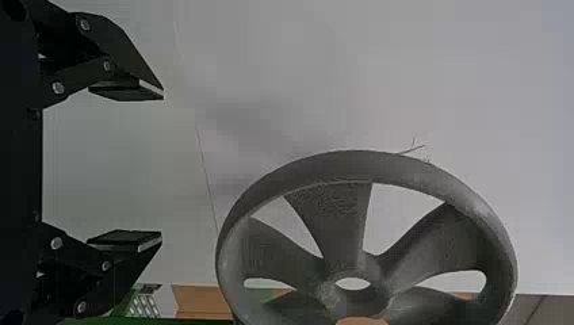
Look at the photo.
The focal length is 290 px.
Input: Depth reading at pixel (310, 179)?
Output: around 23.2 centimetres
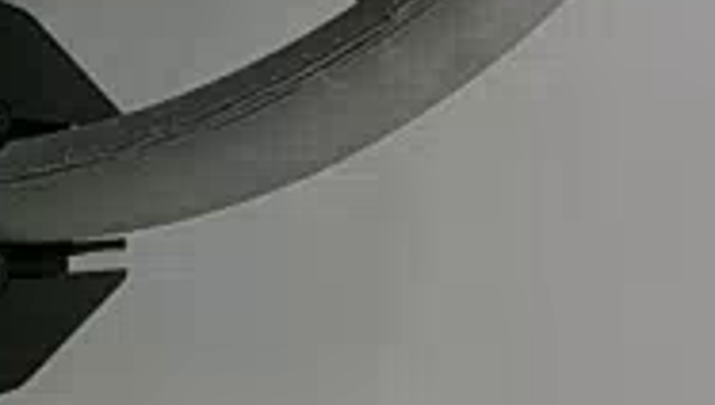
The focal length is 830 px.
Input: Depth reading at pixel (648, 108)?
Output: around 30.2 centimetres
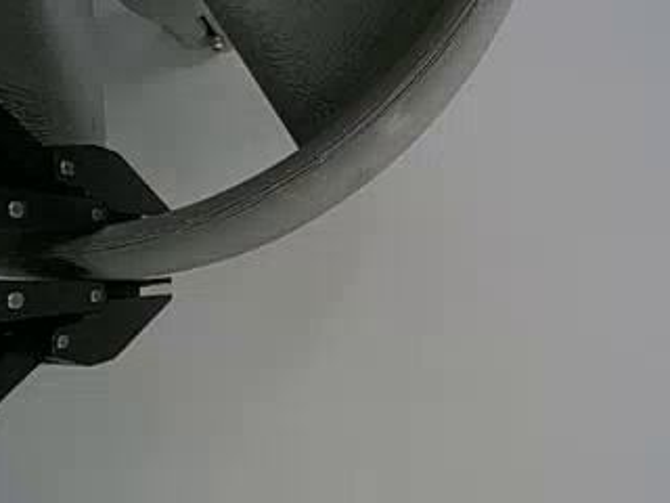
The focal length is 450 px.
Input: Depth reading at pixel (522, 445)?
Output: around 23.2 centimetres
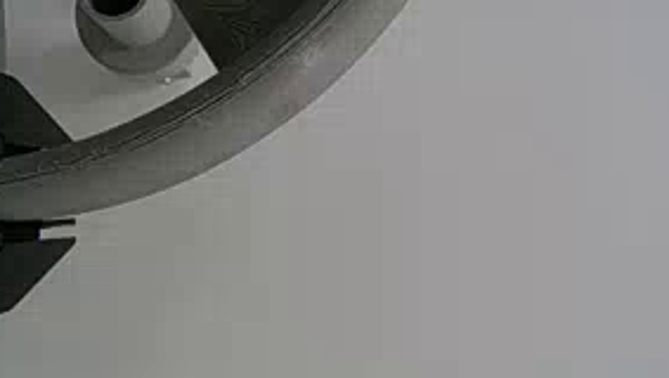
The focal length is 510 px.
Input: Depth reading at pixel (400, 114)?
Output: around 36.3 centimetres
